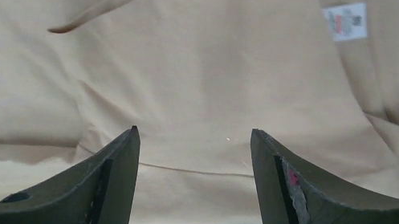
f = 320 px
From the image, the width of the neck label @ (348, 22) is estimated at 2.6 centimetres.
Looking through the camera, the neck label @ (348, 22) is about 22.2 centimetres away.
